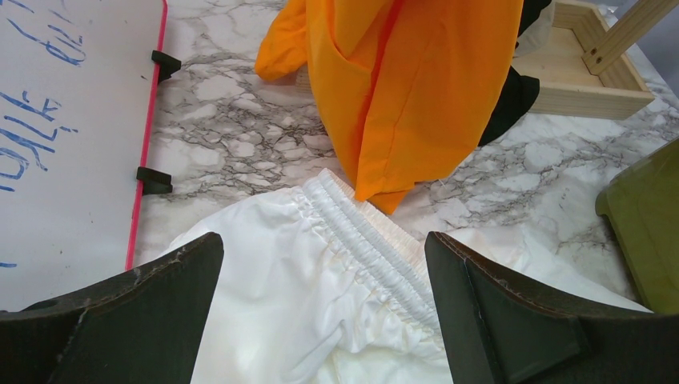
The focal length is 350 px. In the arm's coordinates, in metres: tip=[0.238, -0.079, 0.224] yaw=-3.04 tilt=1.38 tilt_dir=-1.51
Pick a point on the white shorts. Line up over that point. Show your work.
White shorts: at (321, 318)
Spot straight below the gripper: (287, 320)
Offset right in the image ≈ 0.022 m
Offset up in the image ≈ -0.008 m
Image right, in the arm's axes = (cos(yaw), sin(yaw)) = (cos(-3.04), sin(-3.04)) = (-0.995, -0.101)
Image up, in the arm's axes = (-sin(yaw), cos(yaw)) = (0.101, -0.995)
Move = offset right × image right + offset up × image up = 0.022 × (-0.995, -0.101) + (-0.008) × (0.101, -0.995) = (-0.023, 0.006) m
New position = tip + move = (0.238, -0.079) + (-0.023, 0.006) = (0.215, -0.073) m
Length of the move = √((-0.023)² + 0.006²) = 0.024 m
Already lined up (within 0.02 m)? 0.024 ≥ 0.02, so no
